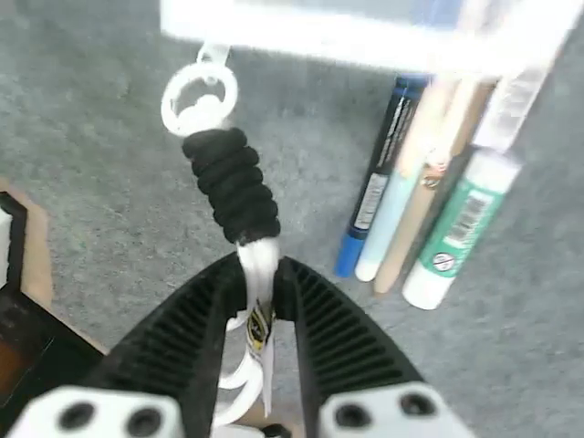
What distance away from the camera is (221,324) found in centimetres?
10.6

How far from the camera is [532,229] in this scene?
19.8 cm

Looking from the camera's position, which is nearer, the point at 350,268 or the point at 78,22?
the point at 78,22

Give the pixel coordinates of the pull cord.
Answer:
(229, 182)

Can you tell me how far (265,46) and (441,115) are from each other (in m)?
0.074

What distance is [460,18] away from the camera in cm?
15.1

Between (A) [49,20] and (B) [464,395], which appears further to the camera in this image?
(B) [464,395]

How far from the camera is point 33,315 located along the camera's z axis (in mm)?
241

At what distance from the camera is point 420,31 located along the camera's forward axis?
0.513 ft

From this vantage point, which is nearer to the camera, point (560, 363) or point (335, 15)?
point (335, 15)

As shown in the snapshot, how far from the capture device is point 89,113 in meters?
0.181

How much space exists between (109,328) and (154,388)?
7.26 inches

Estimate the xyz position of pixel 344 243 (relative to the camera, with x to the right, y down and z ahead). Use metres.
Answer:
(0.028, 0.014, 0.204)

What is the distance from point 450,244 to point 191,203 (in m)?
0.122

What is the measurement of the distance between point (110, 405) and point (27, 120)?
0.159m

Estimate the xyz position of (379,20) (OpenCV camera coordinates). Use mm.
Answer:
(34, -73, 158)

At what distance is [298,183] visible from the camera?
0.193 meters

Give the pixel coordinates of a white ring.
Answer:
(196, 97)

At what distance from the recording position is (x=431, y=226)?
201mm
